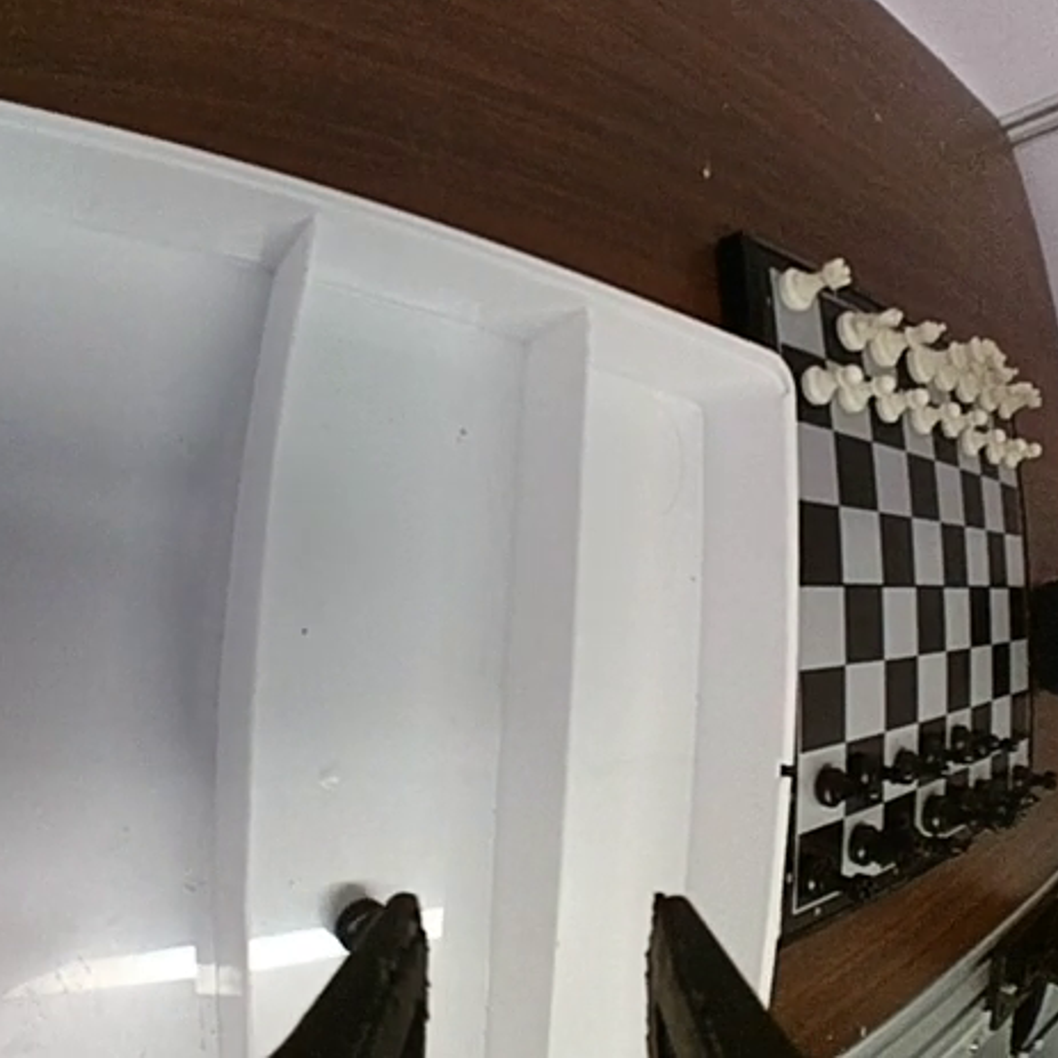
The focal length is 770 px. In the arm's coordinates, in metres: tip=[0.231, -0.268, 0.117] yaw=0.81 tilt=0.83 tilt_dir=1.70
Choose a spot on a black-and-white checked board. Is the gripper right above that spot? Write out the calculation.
Black-and-white checked board: pixel (915, 656)
Spot straight below the gripper: (302, 806)
Offset right in the picture ≈ 0.271 m
Offset up in the picture ≈ 0.037 m
Picture right, in the arm's axes = (cos(yaw), sin(yaw)) = (cos(0.81), sin(0.81)) = (0.689, 0.724)
Picture up, in the arm's axes = (-sin(yaw), cos(yaw)) = (-0.724, 0.689)
Move = offset right × picture right + offset up × picture up = 0.271 × (0.689, 0.724) + 0.037 × (-0.724, 0.689) = (0.160, 0.222) m
Target = tip + move = (0.231, -0.268) + (0.160, 0.222) = (0.391, -0.046) m
Length of the move = √(0.160² + 0.222²) = 0.274 m
Lined up (within 0.02 m)? 0.274 ≥ 0.02, so no
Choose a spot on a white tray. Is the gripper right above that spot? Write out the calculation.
White tray: pixel (266, 542)
Spot straight below the gripper: (302, 806)
Offset right in the picture ≈ -0.013 m
Offset up in the picture ≈ 0.065 m
Picture right, in the arm's axes = (cos(yaw), sin(yaw)) = (cos(0.81), sin(0.81)) = (0.689, 0.724)
Picture up, in the arm's axes = (-sin(yaw), cos(yaw)) = (-0.724, 0.689)
Move = offset right × picture right + offset up × picture up = -0.013 × (0.689, 0.724) + 0.065 × (-0.724, 0.689) = (-0.056, 0.035) m
Target = tip + move = (0.231, -0.268) + (-0.056, 0.035) = (0.175, -0.233) m
Length of the move = √((-0.056)² + 0.035²) = 0.066 m
Lined up (within 0.02 m)? 0.066 ≥ 0.02, so no
